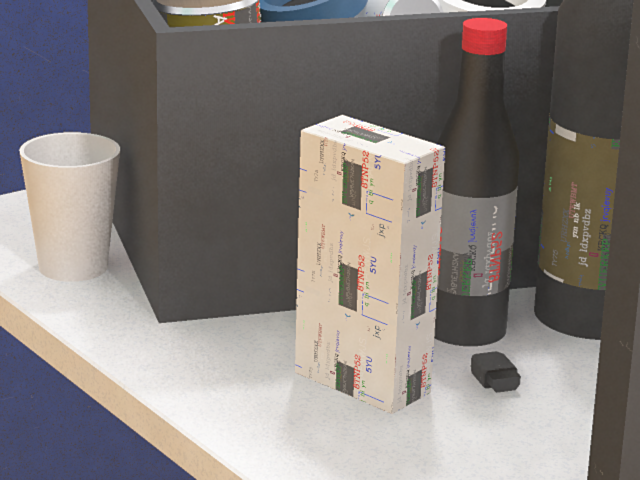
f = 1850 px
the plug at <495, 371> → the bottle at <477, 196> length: 0.4 ft.
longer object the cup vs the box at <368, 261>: The box.
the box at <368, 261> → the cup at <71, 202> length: 0.9 ft.
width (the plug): 0.1 ft.
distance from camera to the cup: 4.5 ft.
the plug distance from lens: 4.2 ft.
